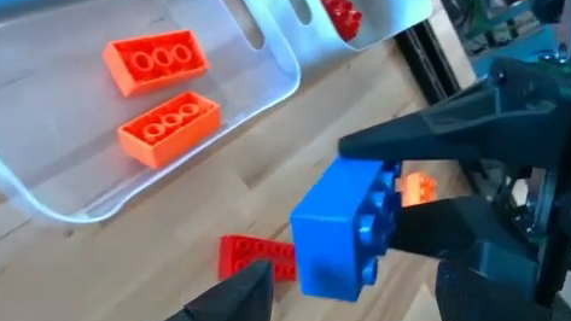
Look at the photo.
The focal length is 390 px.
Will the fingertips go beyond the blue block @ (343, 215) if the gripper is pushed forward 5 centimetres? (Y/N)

Y

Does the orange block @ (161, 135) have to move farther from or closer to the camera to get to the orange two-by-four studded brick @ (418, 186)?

farther

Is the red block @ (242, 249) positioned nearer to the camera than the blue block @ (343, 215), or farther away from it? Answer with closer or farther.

farther

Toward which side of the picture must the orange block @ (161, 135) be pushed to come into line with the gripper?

right

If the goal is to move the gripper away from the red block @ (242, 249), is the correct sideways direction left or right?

right

